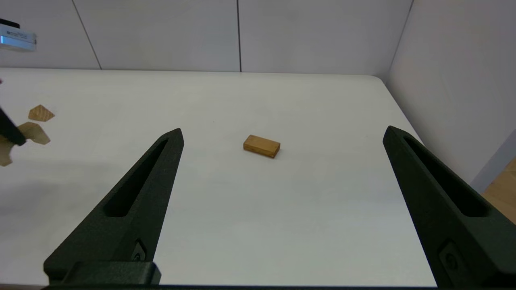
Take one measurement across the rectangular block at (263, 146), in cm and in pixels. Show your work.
Real size ≈ 6.2 cm
Edge pixels: (244, 141), (278, 151)
Size in the image = √((278 − 244)² + (151 − 141)²) = 35 px
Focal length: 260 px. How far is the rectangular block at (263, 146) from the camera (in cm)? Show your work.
Depth = focal length × real size / size in the image = 260 × 6.2 / 35 = 46.1 cm
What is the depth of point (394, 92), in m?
0.651
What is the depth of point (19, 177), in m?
0.416
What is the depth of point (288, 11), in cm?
60.4
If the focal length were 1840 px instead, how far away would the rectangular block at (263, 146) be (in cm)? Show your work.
Depth = focal length × real size / size in the image = 1840 × 6.2 / 35 = 325.9 cm
